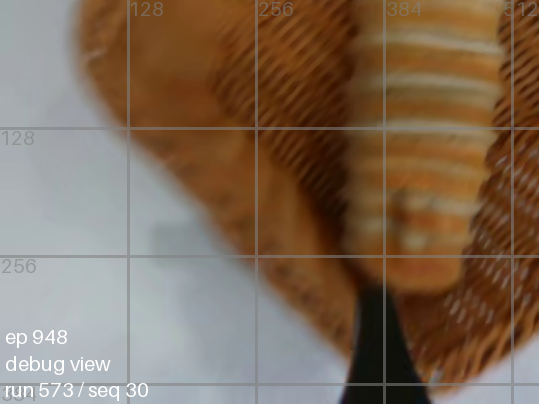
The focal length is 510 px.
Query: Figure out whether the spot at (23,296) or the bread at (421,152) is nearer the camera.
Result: The bread at (421,152)
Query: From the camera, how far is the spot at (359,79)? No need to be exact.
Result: 23cm
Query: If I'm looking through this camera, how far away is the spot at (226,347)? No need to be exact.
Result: 30cm
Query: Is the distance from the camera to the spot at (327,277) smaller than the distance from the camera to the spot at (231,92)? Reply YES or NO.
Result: YES
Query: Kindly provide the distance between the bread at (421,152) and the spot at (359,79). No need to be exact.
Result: 4cm
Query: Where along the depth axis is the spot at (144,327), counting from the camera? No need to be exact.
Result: 30cm
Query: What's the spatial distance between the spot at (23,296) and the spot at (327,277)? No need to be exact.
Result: 18cm
